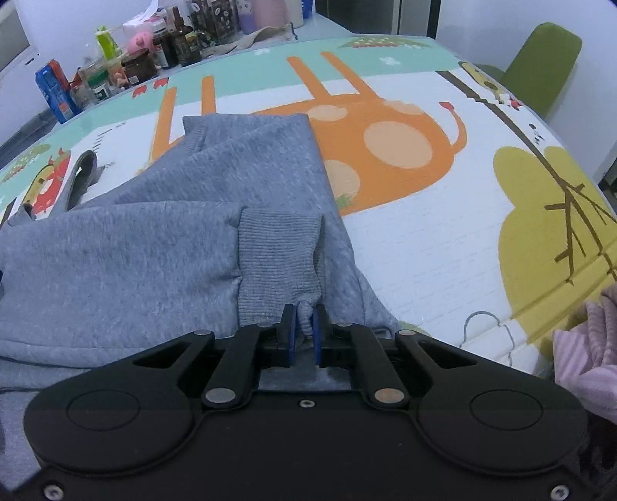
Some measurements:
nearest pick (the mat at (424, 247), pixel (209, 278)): pixel (209, 278)
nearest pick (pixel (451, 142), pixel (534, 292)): pixel (534, 292)
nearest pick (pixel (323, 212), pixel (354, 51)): pixel (323, 212)
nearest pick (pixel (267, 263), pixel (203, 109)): pixel (267, 263)
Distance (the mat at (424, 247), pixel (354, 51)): 42 centimetres
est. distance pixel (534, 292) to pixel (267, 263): 22 centimetres
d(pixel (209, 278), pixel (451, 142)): 28 centimetres
